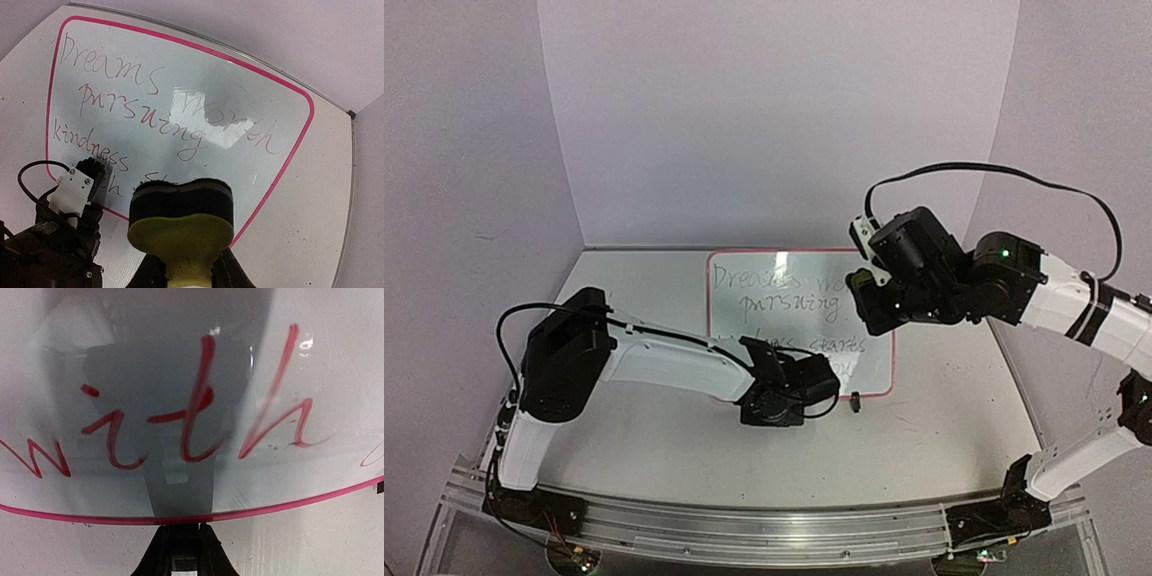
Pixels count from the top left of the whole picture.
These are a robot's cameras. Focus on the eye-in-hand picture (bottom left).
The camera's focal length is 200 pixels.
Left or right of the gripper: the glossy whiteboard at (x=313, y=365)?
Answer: right
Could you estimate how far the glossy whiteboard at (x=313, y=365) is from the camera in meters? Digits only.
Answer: 0.041
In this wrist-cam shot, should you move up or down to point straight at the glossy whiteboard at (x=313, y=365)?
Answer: up
